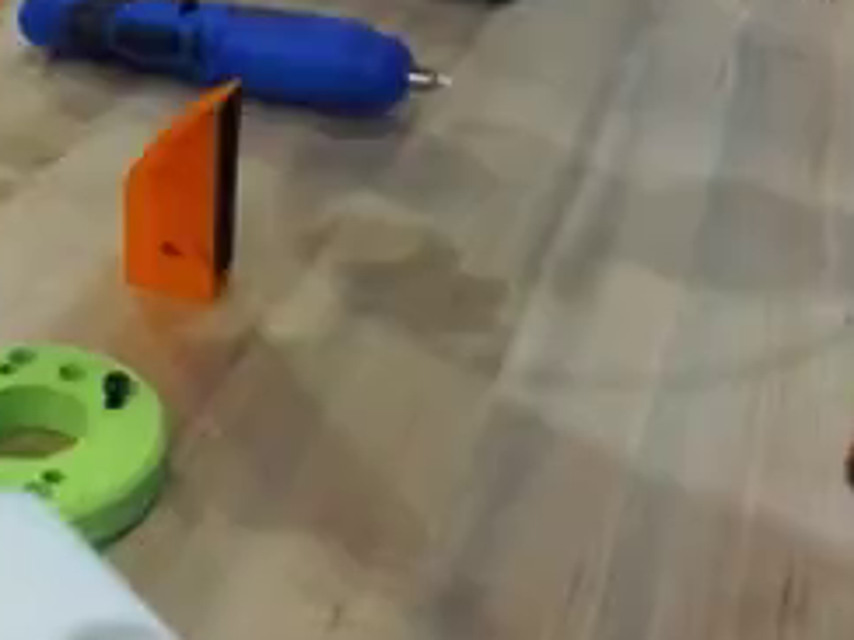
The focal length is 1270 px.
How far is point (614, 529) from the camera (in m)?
0.413
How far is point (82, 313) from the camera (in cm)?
49.2
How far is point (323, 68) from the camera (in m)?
0.620
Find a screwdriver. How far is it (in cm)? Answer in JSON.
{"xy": [320, 61], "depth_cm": 62.0}
